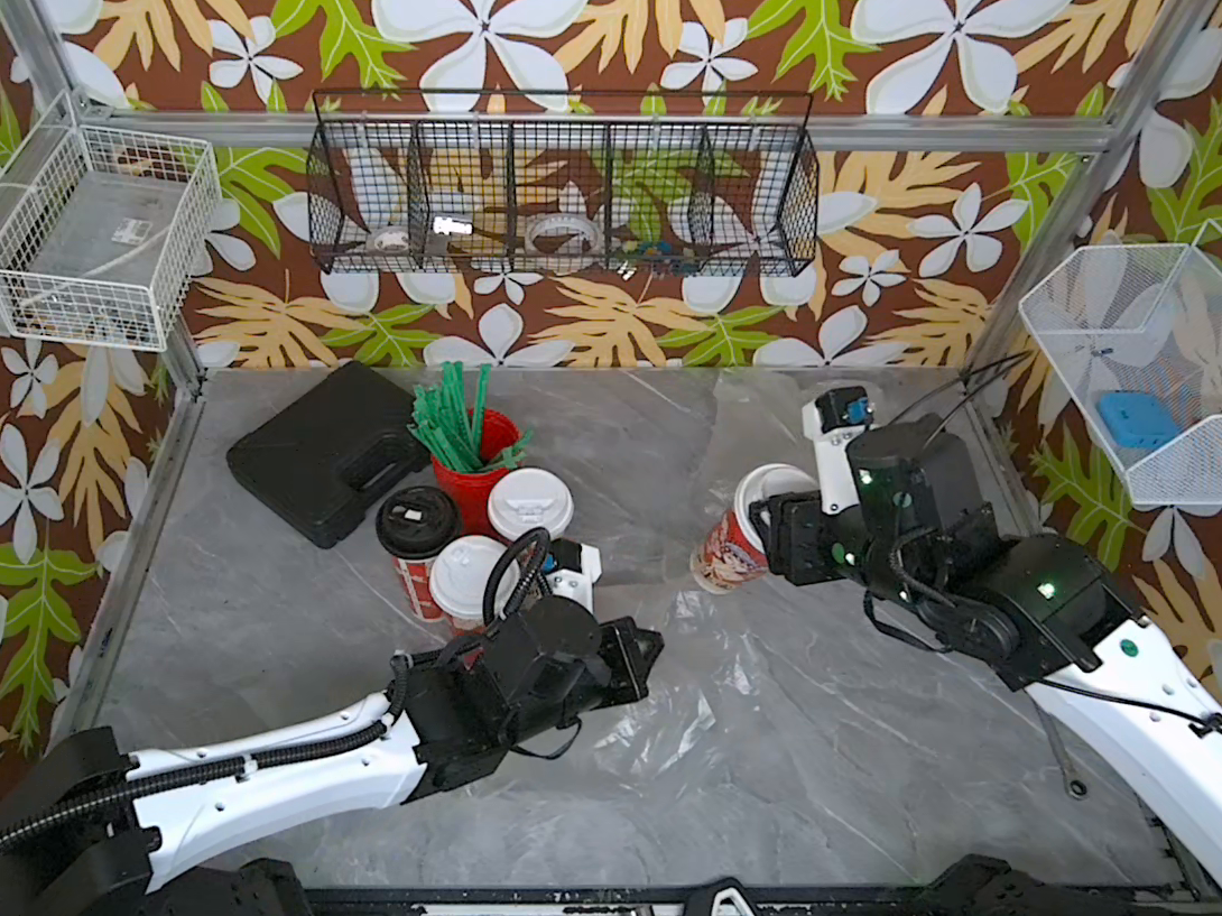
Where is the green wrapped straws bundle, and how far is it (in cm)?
(450, 414), 96.2 cm
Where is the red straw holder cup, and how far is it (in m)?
(464, 494), 0.878 m
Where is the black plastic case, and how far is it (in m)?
(331, 451), 1.073 m
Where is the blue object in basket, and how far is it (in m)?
(1135, 415), 0.822 m
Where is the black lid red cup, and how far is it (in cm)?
(415, 520), 84.9 cm
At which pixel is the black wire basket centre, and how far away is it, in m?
(455, 182), 1.011 m
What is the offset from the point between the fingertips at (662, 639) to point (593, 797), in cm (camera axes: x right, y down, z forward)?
-6.5, 14.2, -1.3
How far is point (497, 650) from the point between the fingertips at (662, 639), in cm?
23.2
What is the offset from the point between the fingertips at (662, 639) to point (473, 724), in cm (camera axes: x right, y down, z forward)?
-16.1, 2.2, -17.5
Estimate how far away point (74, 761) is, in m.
0.441
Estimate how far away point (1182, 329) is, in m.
0.864
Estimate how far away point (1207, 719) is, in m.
0.429
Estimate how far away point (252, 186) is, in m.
1.024
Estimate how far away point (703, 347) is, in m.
1.243
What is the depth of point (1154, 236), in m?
0.909
